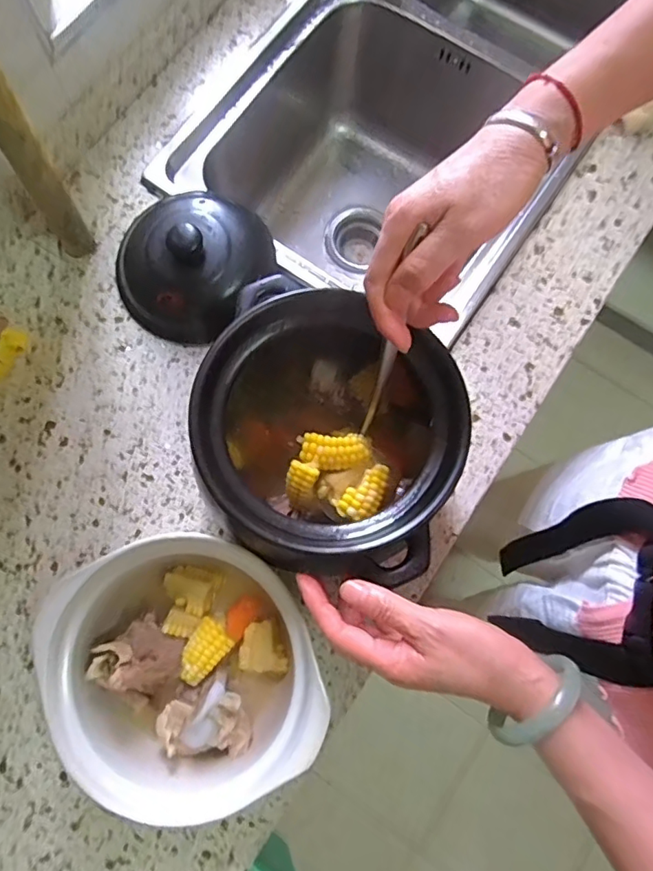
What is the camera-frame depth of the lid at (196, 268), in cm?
55.9
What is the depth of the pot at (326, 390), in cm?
45.6
